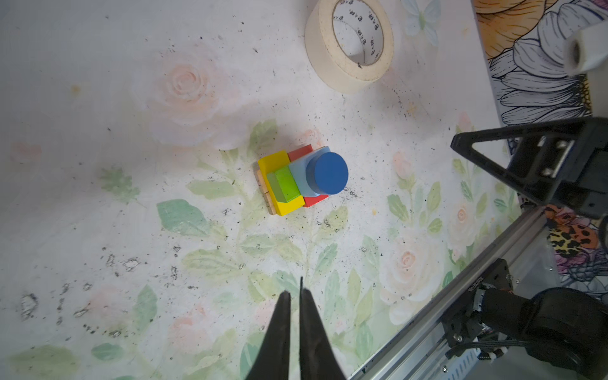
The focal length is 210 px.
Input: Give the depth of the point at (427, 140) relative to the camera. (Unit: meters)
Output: That's 0.360 m.
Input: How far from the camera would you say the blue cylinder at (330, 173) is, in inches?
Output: 6.3 in from the camera.
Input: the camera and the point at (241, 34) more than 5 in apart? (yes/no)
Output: Yes
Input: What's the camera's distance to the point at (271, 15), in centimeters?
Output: The point at (271, 15) sits about 26.0 cm away.
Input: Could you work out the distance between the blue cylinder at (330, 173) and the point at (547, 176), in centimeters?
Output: I'd say 18.1 cm.
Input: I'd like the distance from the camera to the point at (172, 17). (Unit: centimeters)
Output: I'd say 21.8 cm.
